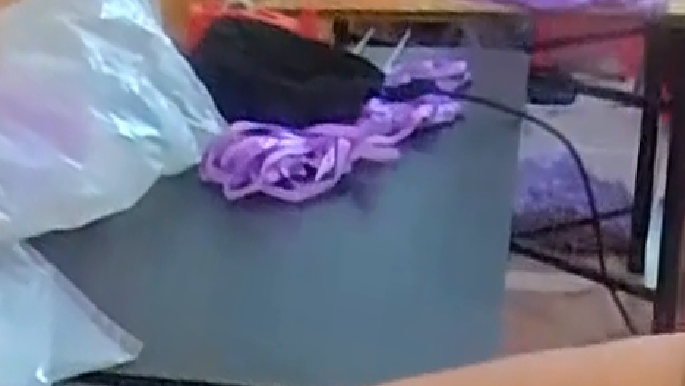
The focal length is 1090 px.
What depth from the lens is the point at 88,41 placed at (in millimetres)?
835

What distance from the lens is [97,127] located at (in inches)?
30.89

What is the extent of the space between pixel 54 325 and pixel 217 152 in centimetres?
28.2

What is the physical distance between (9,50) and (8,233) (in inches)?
6.17

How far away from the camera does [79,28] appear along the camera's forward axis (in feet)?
2.75

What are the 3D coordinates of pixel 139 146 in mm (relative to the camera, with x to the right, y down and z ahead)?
(-151, -34, 805)

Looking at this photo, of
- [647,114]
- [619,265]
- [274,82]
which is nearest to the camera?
[274,82]

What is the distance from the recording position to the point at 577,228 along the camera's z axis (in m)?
2.27

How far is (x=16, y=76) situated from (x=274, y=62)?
0.919 ft

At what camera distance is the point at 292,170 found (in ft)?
2.91

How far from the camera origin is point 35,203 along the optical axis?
0.76 m

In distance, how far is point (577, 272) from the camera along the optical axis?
2.32 metres

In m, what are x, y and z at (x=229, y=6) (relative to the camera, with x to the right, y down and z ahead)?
(-0.125, -0.206, 1.194)

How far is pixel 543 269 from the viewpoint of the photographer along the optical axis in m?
2.29

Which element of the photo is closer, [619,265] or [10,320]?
[10,320]

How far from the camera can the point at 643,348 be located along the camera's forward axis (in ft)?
1.27

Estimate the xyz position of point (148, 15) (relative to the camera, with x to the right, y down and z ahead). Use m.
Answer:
(-0.157, -0.144, 0.874)

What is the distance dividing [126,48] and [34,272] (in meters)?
0.23

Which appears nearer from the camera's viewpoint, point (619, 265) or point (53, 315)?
point (53, 315)

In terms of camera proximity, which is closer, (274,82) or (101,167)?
(101,167)

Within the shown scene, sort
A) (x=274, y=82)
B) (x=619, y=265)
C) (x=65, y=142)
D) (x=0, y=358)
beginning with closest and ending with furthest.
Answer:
(x=0, y=358) < (x=65, y=142) < (x=274, y=82) < (x=619, y=265)

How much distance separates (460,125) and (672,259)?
1.44 meters

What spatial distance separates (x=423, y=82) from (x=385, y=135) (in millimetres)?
229
